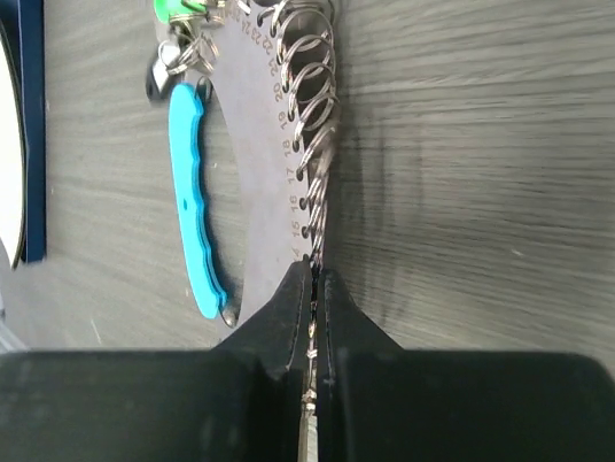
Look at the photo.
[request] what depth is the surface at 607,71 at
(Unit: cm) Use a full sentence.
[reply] The range from the camera to the surface at 607,71 is 10.3 cm.
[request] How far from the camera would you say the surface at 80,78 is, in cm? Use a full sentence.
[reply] In camera coordinates, the surface at 80,78 has a depth of 30.1 cm.
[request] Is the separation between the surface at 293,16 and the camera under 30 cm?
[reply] Yes
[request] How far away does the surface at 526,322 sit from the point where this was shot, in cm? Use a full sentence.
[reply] Judging by eye, the surface at 526,322 is 12.9 cm from the camera.
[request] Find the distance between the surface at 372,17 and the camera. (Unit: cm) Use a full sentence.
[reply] The surface at 372,17 appears at a camera distance of 14.3 cm.
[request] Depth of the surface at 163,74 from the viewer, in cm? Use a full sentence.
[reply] The surface at 163,74 appears at a camera distance of 22.1 cm.
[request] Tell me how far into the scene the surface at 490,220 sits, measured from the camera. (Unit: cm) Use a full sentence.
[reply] From the viewpoint of this photo, the surface at 490,220 is 13.0 cm away.
